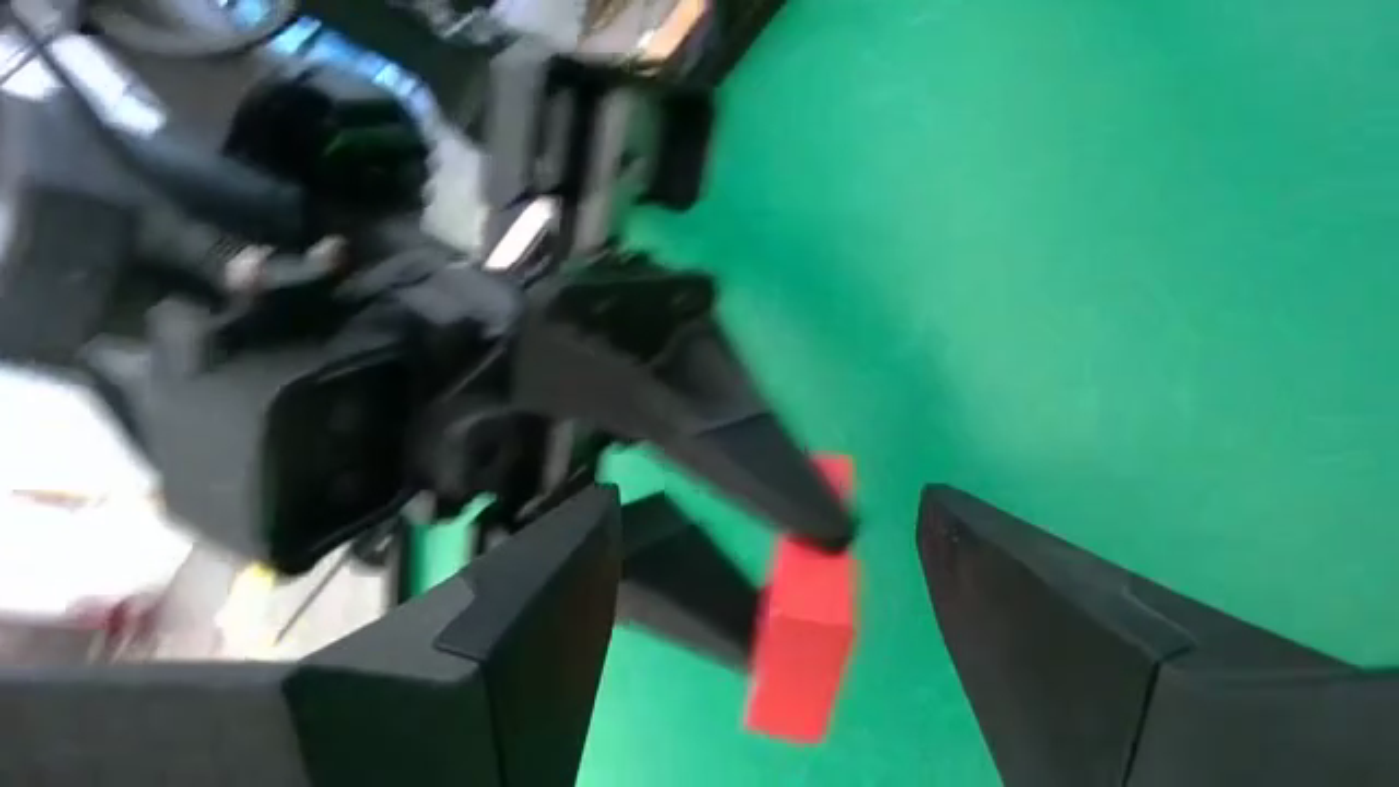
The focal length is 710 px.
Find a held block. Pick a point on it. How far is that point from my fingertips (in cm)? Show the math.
Where the fingertips would meet: at (770, 524), depth ~ 11.0 cm
Held block: at (807, 635), depth ~ 13.5 cm
Ahead = object depth - fingertip depth = 13.5 - 11.0 = 2.5 cm
Right of the fingertips ~ 1.0 cm
Down from the fingertips ~ 2.6 cm
Total distance = sqrt(ahead**2 + right**2 + down**2) = sqrt(2.5**2 + 1.0**2 + 2.6**2) = 3.7 cm
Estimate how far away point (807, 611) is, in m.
0.14
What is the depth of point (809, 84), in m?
0.45
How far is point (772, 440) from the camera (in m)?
0.16
